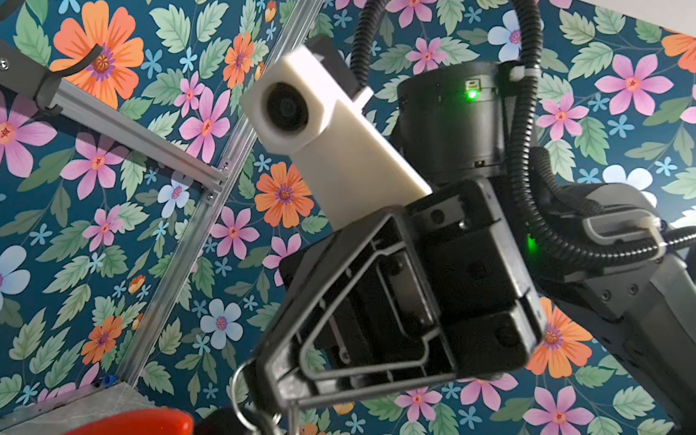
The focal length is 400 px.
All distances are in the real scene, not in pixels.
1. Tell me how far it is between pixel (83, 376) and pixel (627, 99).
Approximately 39.1 in.
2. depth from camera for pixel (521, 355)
Depth: 5.9 in.
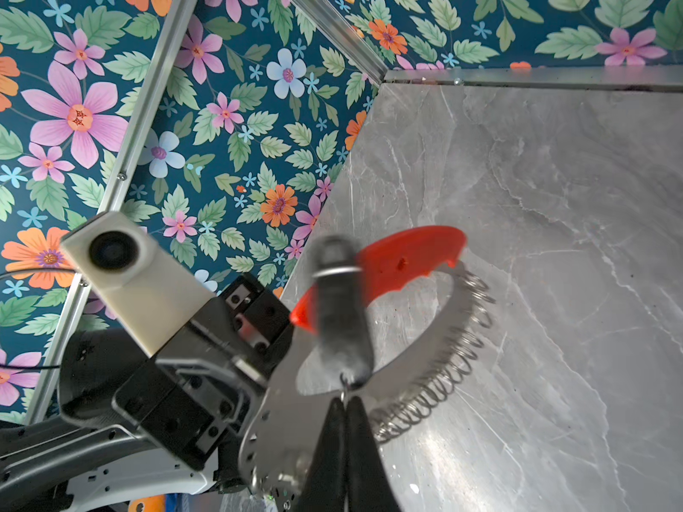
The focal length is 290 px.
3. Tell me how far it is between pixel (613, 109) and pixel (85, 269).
Approximately 19.5 in.
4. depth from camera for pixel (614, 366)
Depth: 10.7 in.
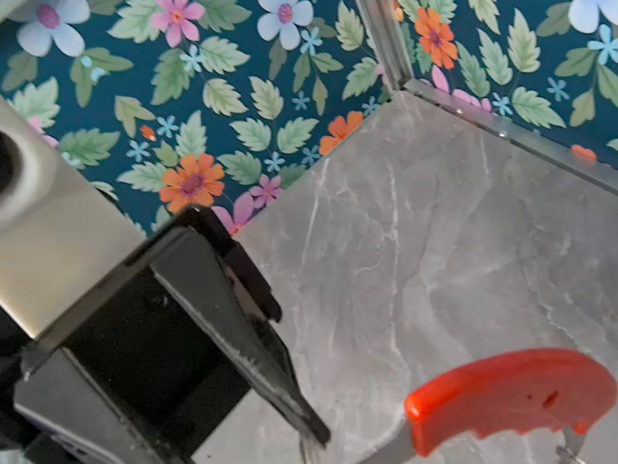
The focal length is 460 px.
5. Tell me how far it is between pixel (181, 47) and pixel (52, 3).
Approximately 6.0 in.
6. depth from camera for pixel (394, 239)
Depth: 22.6 in.
